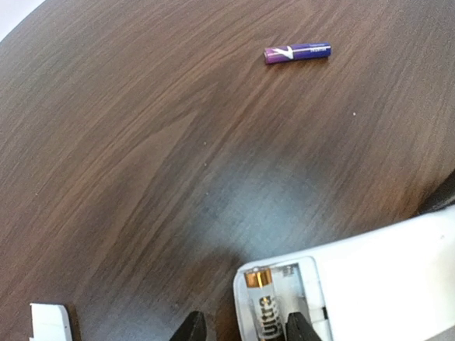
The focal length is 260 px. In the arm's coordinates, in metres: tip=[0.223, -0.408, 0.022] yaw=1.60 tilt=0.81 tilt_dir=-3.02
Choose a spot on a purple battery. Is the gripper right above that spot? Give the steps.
Purple battery: at (287, 53)
Where the gripper would land: (246, 323)
Error right in the picture ≈ 0.025 m
Error up in the picture ≈ 0.146 m
Picture right, in the arm's axes = (cos(yaw), sin(yaw)) = (cos(1.60), sin(1.60)) = (-0.029, 1.000)
Picture up, in the arm's axes = (-sin(yaw), cos(yaw)) = (-1.000, -0.029)
Move = error right × picture right + error up × picture up = 0.025 × (-0.029, 1.000) + 0.146 × (-1.000, -0.029) = (-0.147, 0.021) m
Goal = tip + move = (0.223, -0.408) + (-0.147, 0.021) = (0.076, -0.387) m
Length of the move = √((-0.147)² + 0.021²) = 0.148 m
Lined up (within 0.02 m)? 0.148 ≥ 0.02, so no
